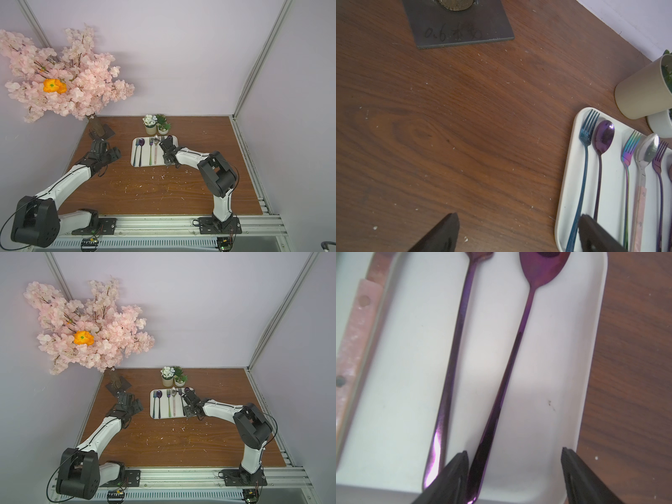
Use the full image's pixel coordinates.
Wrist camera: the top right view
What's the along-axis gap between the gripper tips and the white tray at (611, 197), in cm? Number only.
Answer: 11.5
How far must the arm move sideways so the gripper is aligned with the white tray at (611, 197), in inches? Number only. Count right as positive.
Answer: 6.6
